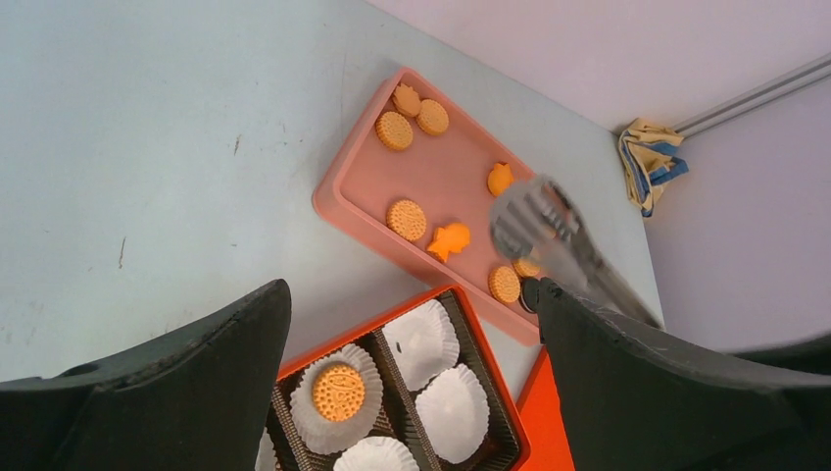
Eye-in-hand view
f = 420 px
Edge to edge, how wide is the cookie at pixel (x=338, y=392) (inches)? 1.8
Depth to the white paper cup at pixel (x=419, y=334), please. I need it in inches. 18.1
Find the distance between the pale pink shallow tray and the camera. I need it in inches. 20.7
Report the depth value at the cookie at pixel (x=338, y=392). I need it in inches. 14.9
